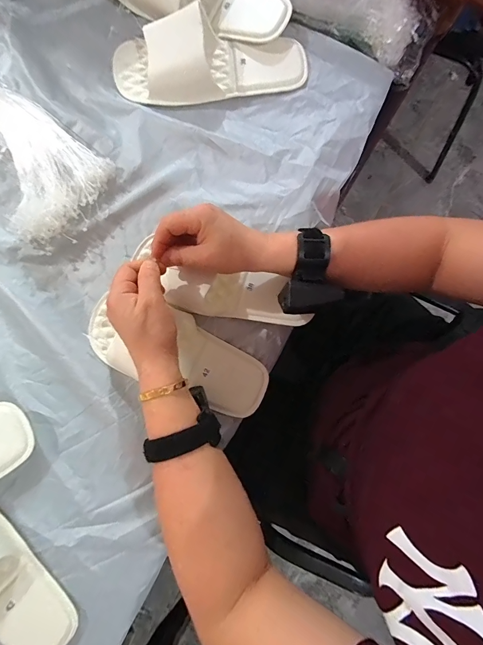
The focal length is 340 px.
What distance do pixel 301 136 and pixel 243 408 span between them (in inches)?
14.77

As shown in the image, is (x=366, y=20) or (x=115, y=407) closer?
(x=115, y=407)

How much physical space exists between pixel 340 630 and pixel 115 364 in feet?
1.10

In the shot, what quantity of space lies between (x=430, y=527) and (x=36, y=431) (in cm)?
42.1

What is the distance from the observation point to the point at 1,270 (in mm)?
427

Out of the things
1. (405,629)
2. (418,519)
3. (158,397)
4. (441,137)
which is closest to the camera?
(405,629)

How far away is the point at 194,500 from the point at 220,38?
23.31 inches

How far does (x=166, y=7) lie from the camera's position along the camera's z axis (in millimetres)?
459

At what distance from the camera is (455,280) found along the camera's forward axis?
0.35m

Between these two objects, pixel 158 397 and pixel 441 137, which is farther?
pixel 441 137

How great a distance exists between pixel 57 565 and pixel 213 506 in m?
0.25

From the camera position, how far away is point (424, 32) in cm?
45.8

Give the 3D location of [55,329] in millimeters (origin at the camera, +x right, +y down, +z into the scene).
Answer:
(-232, 8, 425)

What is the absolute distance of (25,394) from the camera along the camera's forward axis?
0.43 metres

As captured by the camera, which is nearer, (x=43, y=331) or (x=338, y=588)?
(x=43, y=331)

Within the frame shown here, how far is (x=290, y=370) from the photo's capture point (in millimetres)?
500

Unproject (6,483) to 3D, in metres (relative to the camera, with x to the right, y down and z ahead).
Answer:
(-0.277, 0.189, 0.410)

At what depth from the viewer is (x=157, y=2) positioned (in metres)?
0.46

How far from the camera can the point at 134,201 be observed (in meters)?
0.45

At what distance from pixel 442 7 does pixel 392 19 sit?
0.249 feet

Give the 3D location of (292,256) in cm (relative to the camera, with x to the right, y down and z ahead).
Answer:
(5.6, -7.3, 36.5)

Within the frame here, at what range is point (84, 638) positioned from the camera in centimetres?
39.9

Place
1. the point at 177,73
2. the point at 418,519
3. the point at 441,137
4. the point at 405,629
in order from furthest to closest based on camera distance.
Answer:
1. the point at 441,137
2. the point at 177,73
3. the point at 418,519
4. the point at 405,629
